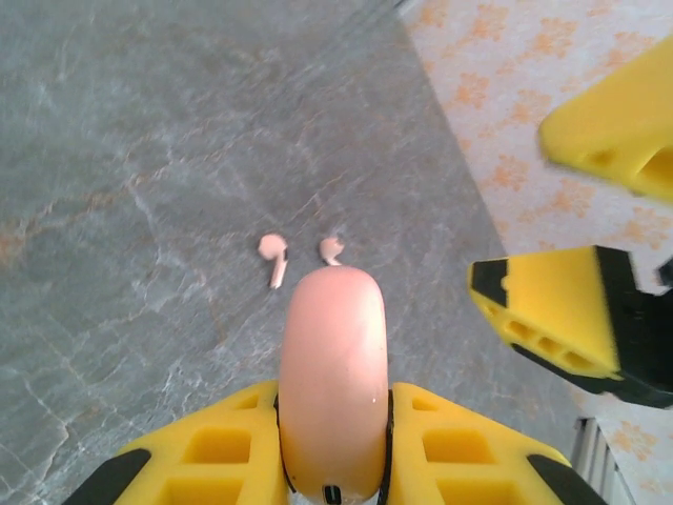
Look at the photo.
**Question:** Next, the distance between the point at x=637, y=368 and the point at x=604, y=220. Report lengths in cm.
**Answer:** 49.3

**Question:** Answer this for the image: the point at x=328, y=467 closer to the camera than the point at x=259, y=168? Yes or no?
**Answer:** Yes

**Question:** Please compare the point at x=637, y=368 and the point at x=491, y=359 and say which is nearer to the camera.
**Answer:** point at x=637, y=368

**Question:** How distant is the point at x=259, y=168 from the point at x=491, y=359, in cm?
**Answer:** 31.5

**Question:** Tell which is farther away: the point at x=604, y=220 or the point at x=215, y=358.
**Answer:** point at x=604, y=220

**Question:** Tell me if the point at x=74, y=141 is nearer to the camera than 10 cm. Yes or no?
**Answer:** No

